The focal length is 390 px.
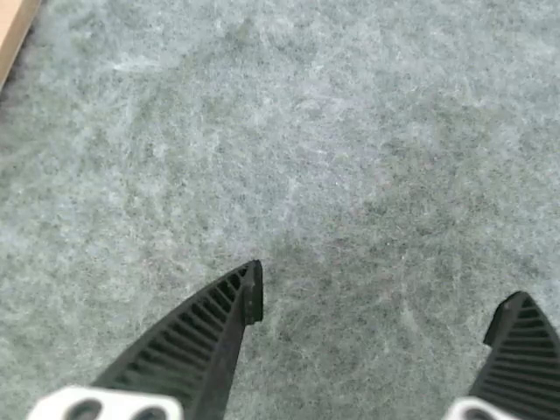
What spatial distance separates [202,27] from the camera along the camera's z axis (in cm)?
16.7

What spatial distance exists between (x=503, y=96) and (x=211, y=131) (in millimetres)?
131

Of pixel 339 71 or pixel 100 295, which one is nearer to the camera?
pixel 100 295

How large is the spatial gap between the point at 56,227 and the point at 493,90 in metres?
0.19

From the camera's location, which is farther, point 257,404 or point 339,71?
point 339,71

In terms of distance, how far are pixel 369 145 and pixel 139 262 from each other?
102 millimetres

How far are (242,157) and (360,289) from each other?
6.9 cm

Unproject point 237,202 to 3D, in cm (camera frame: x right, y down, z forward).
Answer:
(-2.0, -0.3, 15.3)

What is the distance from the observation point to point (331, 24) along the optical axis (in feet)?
0.57

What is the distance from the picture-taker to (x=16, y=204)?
0.14 meters

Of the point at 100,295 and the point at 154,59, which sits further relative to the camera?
the point at 154,59

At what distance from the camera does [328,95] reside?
0.17 meters

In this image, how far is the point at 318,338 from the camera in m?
0.15

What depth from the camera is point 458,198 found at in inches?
6.51

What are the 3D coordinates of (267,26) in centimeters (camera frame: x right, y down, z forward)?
(-0.9, -7.9, 17.1)

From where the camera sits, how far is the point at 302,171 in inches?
6.27

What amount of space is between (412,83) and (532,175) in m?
0.07

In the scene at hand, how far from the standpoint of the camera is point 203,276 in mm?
146

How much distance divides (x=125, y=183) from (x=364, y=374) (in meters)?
0.11

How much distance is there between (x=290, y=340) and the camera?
144 mm

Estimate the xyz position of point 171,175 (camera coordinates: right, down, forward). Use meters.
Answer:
(-0.045, -0.014, 0.153)
